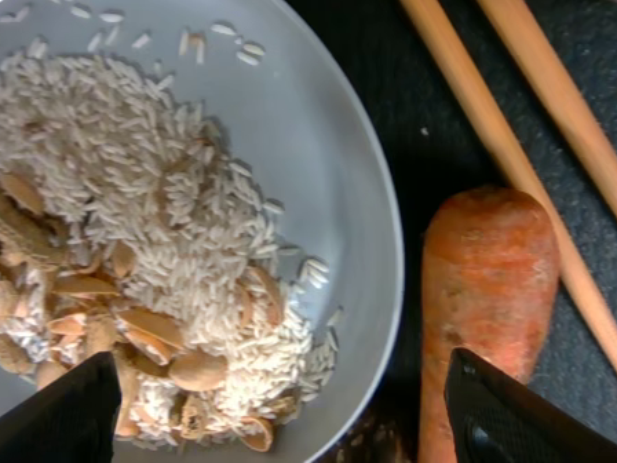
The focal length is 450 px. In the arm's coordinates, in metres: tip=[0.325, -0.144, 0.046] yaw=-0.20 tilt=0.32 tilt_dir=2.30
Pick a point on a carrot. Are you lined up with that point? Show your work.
Carrot: at (492, 247)
Where the gripper would land: (323, 284)
Gap right in the picture: about 0.043 m
Gap up in the picture: about 0.025 m
Picture right, in the arm's axes = (cos(yaw), sin(yaw)) = (cos(-0.20), sin(-0.20)) = (0.980, -0.199)
Picture up, in the arm's axes = (-sin(yaw), cos(yaw)) = (0.199, 0.980)
Move = gap right * picture right + gap up * picture up = 0.043 * (0.980, -0.199) + 0.025 * (0.199, 0.980) = (0.047, 0.016) m
New position = tip + move = (0.325, -0.144) + (0.047, 0.016) = (0.372, -0.128) m
Distance to move = sqrt(0.047^2 + 0.016^2) = 0.050 m
Lined up (within 0.02 m)? 0.050 >= 0.02, so no
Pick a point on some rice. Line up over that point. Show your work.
Rice: at (114, 143)
Where the gripper would land: (323, 284)
Gap right in the picture: about -0.063 m
Gap up in the picture: about 0.042 m
Picture right, in the arm's axes = (cos(yaw), sin(yaw)) = (cos(-0.20), sin(-0.20)) = (0.980, -0.199)
Picture up, in the arm's axes = (-sin(yaw), cos(yaw)) = (0.199, 0.980)
Move = gap right * picture right + gap up * picture up = -0.063 * (0.980, -0.199) + 0.042 * (0.199, 0.980) = (-0.053, 0.054) m
New position = tip + move = (0.325, -0.144) + (-0.053, 0.054) = (0.272, -0.090) m
Distance to move = sqrt((-0.053)^2 + 0.054^2) = 0.076 m
Already lined up (within 0.02 m)? 0.076 >= 0.02, so no
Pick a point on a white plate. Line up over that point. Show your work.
White plate: at (287, 106)
Where the gripper would land: (323, 284)
Gap right in the picture: about -0.011 m
Gap up in the picture: about 0.054 m
Picture right, in the arm's axes = (cos(yaw), sin(yaw)) = (cos(-0.20), sin(-0.20)) = (0.980, -0.199)
Picture up, in the arm's axes = (-sin(yaw), cos(yaw)) = (0.199, 0.980)
Move = gap right * picture right + gap up * picture up = -0.011 * (0.980, -0.199) + 0.054 * (0.199, 0.980) = (0.000, 0.055) m
New position = tip + move = (0.325, -0.144) + (0.000, 0.055) = (0.325, -0.089) m
Distance to move = sqrt(0.000^2 + 0.055^2) = 0.055 m
Already lined up (within 0.02 m)? 0.055 >= 0.02, so no
